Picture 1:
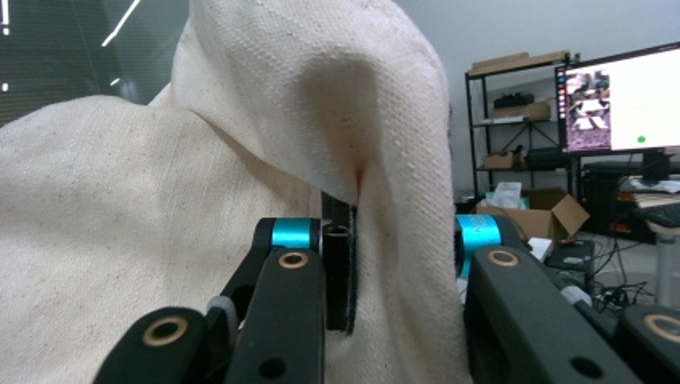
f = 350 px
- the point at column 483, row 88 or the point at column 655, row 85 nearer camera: The point at column 655, row 85.
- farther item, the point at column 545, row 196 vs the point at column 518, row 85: The point at column 518, row 85.
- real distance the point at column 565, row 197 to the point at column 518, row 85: 1.03 m.
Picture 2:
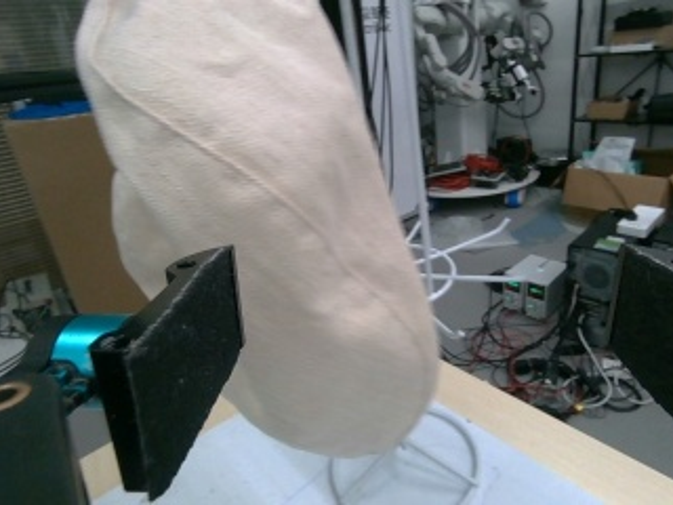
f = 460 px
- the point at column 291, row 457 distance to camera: 0.45 m.
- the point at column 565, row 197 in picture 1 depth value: 2.37 m.
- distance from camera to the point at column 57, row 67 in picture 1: 2.57 m.
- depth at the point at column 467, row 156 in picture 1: 3.19 m.
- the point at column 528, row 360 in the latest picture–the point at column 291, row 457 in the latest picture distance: 1.22 m.
